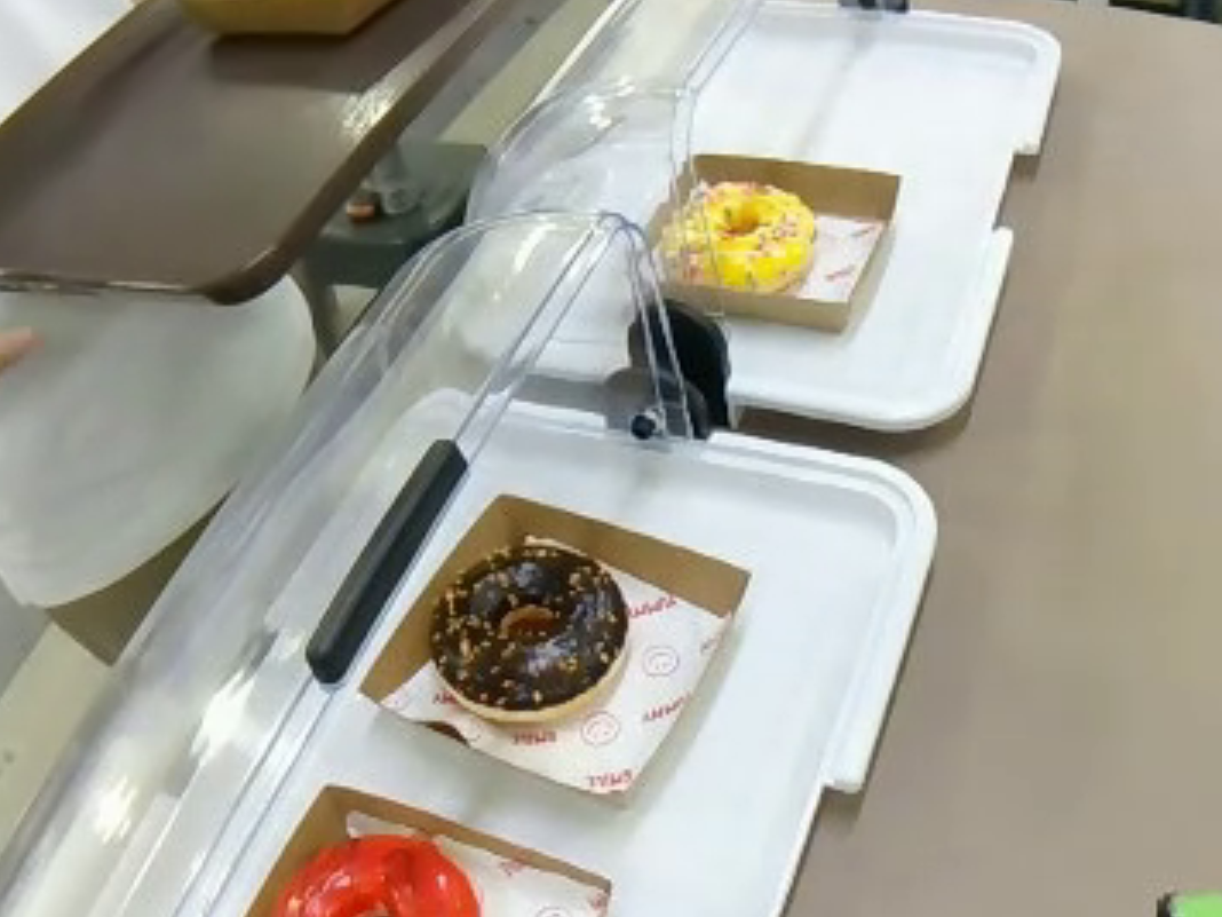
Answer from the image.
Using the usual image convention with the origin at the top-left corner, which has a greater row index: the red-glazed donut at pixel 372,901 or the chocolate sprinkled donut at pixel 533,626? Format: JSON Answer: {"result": "the red-glazed donut"}
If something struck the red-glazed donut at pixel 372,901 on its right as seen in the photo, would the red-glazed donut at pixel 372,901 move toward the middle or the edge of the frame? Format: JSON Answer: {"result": "the edge"}
